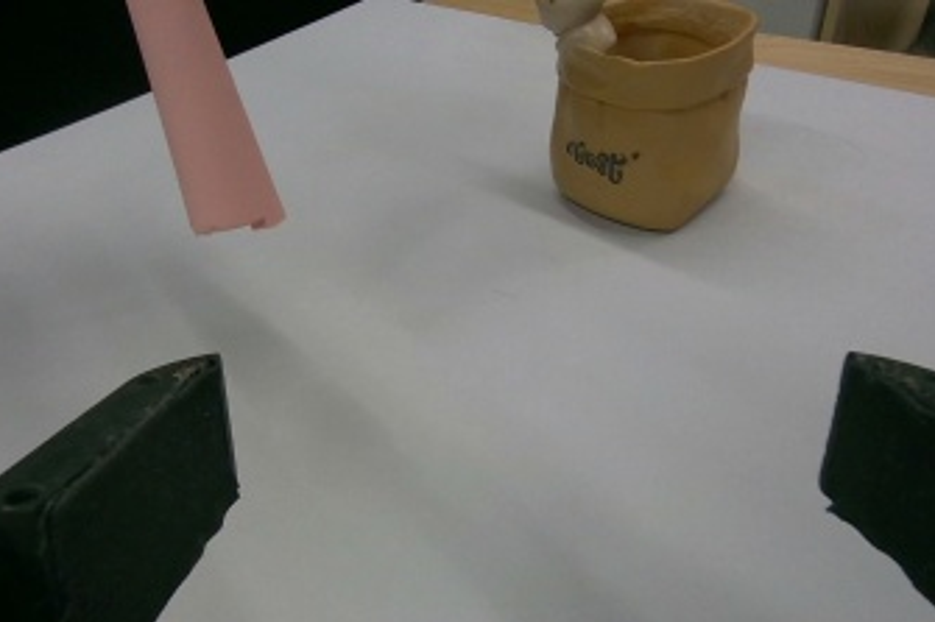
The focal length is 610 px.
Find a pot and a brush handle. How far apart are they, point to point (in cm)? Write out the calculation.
Pot: pixel (648, 126), depth ≈ 23.8 cm
Brush handle: pixel (207, 126), depth ≈ 18.4 cm
Gap across the image ≈ 15.1 cm
Depth gap = 23.8 - 18.4 = 5.4 cm
Total distance = √(gap across the image² + depth gap²) = √(15.1² + 5.4²) = 16.0 cm
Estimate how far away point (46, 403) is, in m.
0.257
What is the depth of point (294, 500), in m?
0.202
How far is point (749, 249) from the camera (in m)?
0.253
